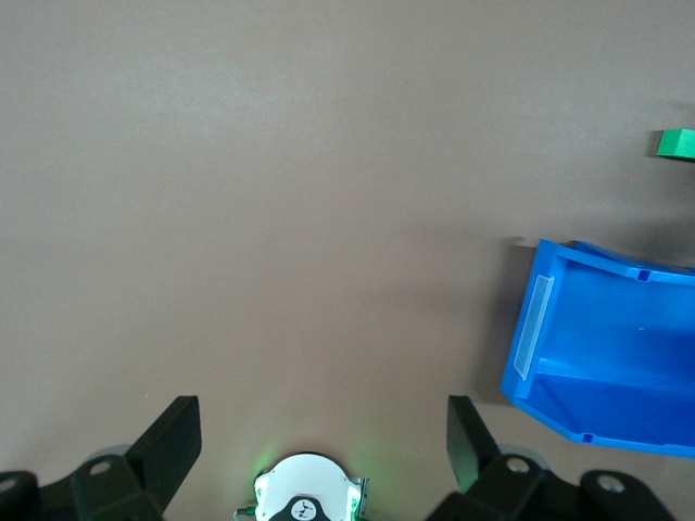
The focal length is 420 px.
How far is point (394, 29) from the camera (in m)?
0.56
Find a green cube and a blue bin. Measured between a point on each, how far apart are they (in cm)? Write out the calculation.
Green cube: at (675, 144), depth ≈ 56.6 cm
Blue bin: at (531, 326), depth ≈ 61.3 cm
Offset in the image plane ≈ 30.8 cm
Depth offset = 61.3 − 56.6 = 4.7 cm
Total distance = √(offset in the image plane² + depth offset²) = √(30.8² + 4.7²) = 31.2 cm
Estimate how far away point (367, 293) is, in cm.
66.1
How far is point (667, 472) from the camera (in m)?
0.73
